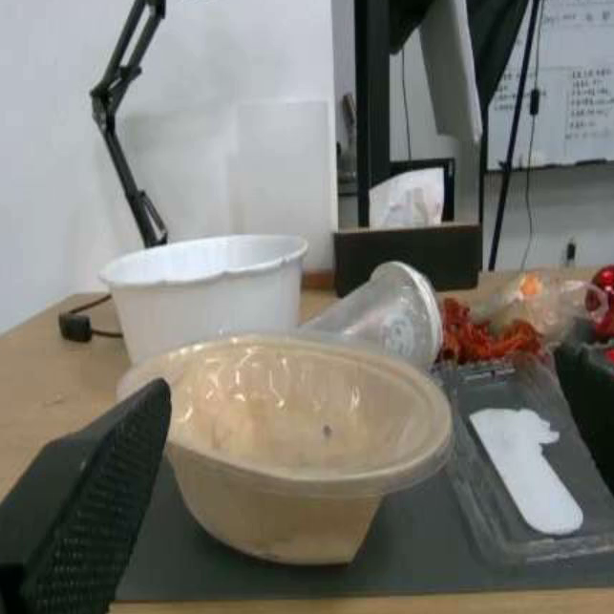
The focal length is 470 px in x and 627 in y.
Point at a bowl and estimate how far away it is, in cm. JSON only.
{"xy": [293, 431], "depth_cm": 31.1}
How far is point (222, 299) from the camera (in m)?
0.422
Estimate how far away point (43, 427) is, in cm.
41.0
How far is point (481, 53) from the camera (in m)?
1.227
